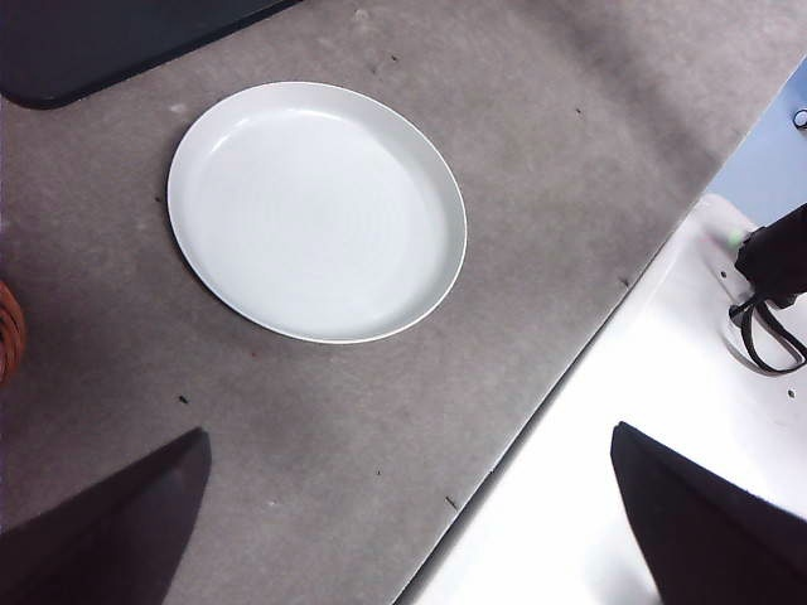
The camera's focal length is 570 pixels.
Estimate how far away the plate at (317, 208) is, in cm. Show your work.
Actual span ≈ 18.8 cm
Edge pixels: (168, 213), (464, 213)
Apparent span = 464 - 168 = 296 px
Depth = focal length * actual span / apparent span = 570 * 18.8 / 296 = 36.2 cm
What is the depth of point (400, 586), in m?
0.305
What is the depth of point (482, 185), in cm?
43.1
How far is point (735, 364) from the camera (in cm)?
44.4
